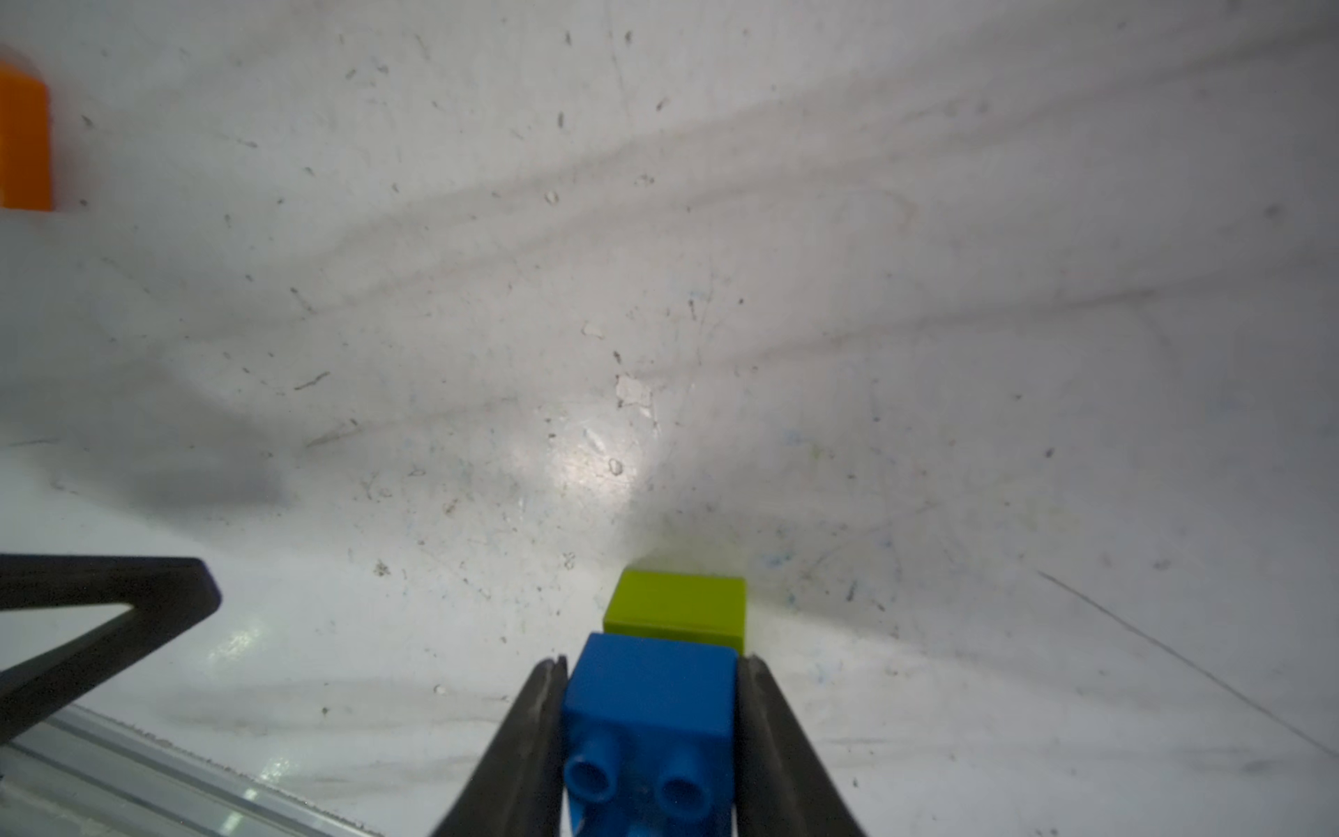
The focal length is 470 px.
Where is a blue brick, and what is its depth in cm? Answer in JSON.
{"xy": [648, 696], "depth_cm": 8.1}
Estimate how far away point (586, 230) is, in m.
0.094
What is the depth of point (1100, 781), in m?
0.104
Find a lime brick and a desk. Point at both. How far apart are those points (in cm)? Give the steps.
Lime brick: pixel (678, 605), depth ≈ 10.1 cm
Desk: pixel (651, 217), depth ≈ 9.1 cm
Offset across the image ≈ 7.4 cm
Depth offset = 10.1 − 9.1 = 1.0 cm
Total distance = √(offset across the image² + depth offset²) = √(7.4² + 1.0²) = 7.5 cm
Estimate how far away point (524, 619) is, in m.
0.125
